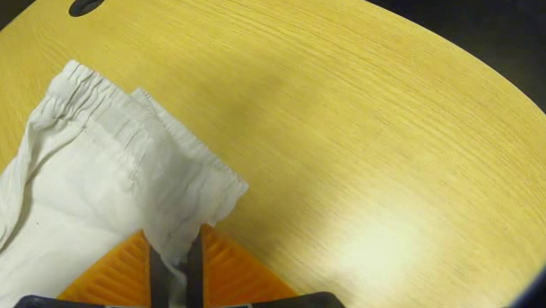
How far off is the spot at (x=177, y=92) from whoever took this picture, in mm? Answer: 180mm
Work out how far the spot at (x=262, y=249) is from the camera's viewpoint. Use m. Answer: 0.141m
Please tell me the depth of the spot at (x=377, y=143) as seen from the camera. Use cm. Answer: 15.9cm
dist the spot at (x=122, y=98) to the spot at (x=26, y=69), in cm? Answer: 16.2cm
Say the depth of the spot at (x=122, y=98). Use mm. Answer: 165mm
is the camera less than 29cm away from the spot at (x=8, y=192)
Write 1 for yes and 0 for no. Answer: 1
